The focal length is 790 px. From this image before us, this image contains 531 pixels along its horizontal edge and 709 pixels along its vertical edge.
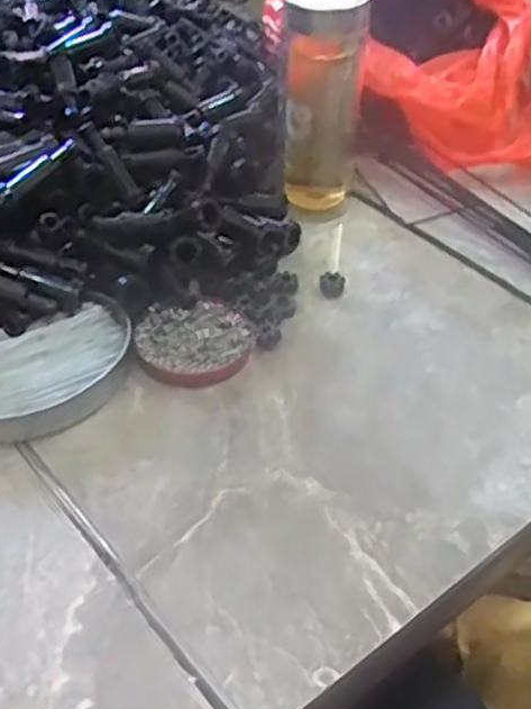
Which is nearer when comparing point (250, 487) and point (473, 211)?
point (250, 487)

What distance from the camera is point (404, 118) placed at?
71.9cm

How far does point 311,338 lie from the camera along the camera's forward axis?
22.27 inches

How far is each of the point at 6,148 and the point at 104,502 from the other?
27.8cm

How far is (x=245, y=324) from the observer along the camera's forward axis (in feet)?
1.854

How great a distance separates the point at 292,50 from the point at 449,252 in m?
0.199

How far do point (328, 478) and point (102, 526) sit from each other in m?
0.137

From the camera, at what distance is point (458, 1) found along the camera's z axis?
0.837 metres

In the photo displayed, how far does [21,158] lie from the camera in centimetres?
56.2

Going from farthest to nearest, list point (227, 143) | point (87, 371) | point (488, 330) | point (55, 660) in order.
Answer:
point (227, 143) > point (488, 330) > point (87, 371) > point (55, 660)

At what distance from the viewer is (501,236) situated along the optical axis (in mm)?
644

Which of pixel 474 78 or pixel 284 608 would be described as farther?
pixel 474 78

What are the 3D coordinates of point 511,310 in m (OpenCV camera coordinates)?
(0.184, -0.032, 0.599)

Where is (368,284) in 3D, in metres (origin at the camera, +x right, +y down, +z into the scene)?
(0.079, -0.053, 0.612)

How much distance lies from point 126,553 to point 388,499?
0.156 metres

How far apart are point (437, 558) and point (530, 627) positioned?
0.504 feet

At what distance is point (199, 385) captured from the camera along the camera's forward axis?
53.1 cm

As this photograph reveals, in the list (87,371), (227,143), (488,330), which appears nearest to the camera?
(87,371)

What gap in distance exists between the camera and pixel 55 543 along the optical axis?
0.437 metres

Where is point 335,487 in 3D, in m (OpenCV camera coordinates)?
(0.042, 0.080, 0.474)

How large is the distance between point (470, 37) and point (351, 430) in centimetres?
51.7

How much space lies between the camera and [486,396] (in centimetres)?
53.6

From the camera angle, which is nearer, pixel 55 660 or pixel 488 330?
pixel 55 660
